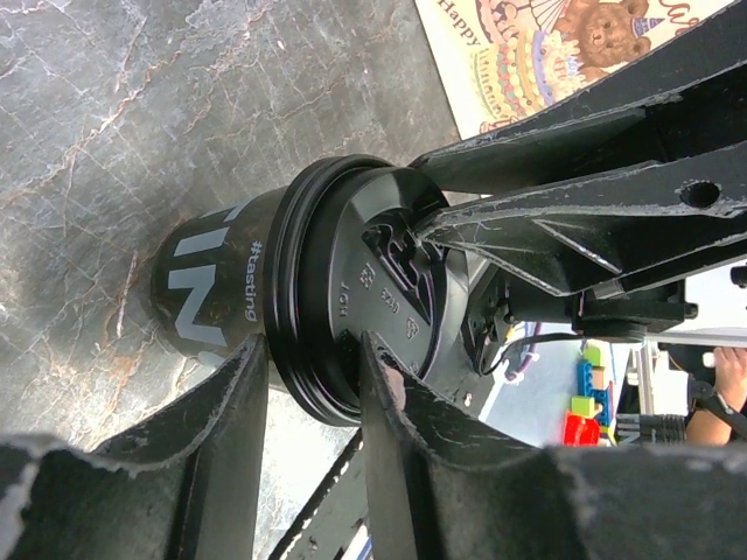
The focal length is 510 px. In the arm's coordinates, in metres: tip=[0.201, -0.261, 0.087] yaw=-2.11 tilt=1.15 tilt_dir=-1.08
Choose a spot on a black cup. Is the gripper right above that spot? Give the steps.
Black cup: at (304, 267)
Going straight down, the gripper lands at: (196, 333)
Gap right in the image ≈ -0.010 m, after correcting for the viewing angle (in raw pixels, the point is right of the landing spot)
Gap up in the image ≈ 0.022 m
Image right, in the arm's axes = (cos(yaw), sin(yaw)) = (cos(-2.11), sin(-2.11)) = (-0.513, -0.858)
Image up, in the arm's axes = (-sin(yaw), cos(yaw)) = (0.858, -0.513)
Move = gap right * image right + gap up * image up = -0.010 * (-0.513, -0.858) + 0.022 * (0.858, -0.513) = (0.024, -0.003) m
New position = tip + move = (0.201, -0.261) + (0.024, -0.003) = (0.225, -0.264) m
Distance to move = sqrt(0.024^2 + (-0.003)^2) = 0.024 m
Lined up (within 0.02 m)? 0.024 >= 0.02, so no
